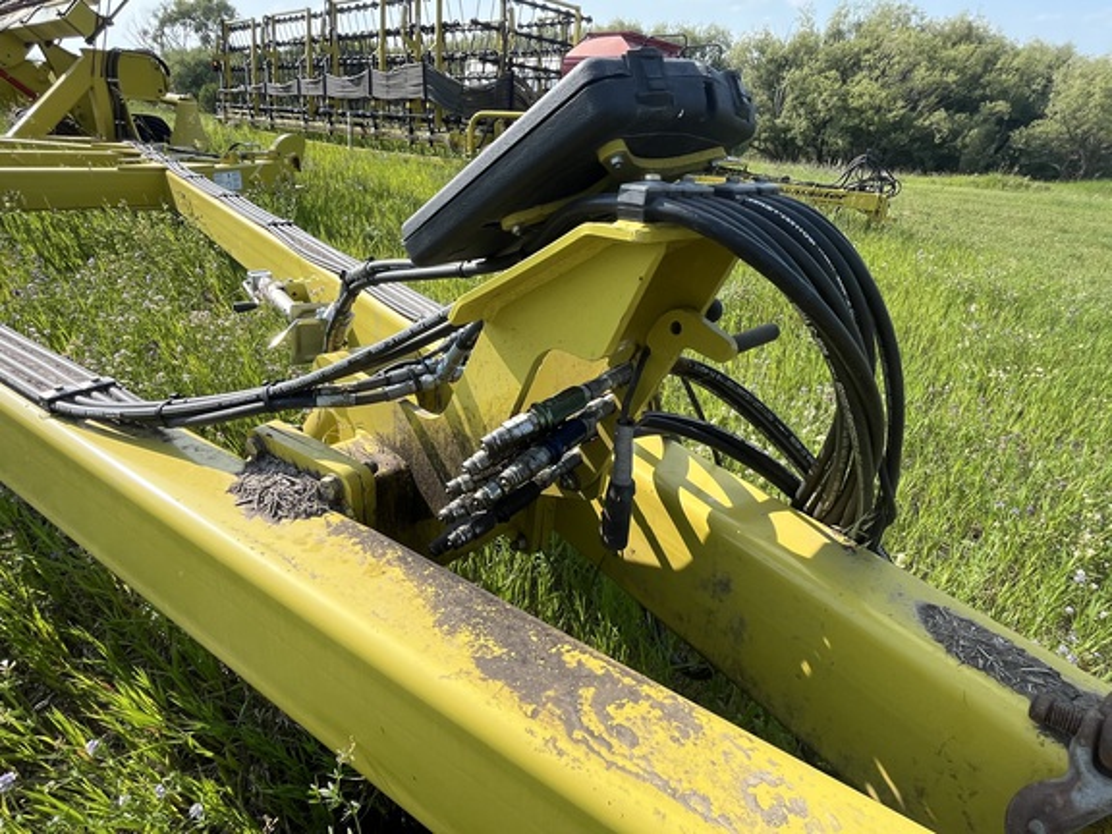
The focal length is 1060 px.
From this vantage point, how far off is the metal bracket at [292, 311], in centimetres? Somewhere near 183.0 centimetres.
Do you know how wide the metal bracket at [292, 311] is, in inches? I'd put it at 4.5 inches.
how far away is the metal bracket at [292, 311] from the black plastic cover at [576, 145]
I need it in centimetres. 87.0 centimetres
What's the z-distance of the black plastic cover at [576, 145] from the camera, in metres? Estimated at 1.110 metres.
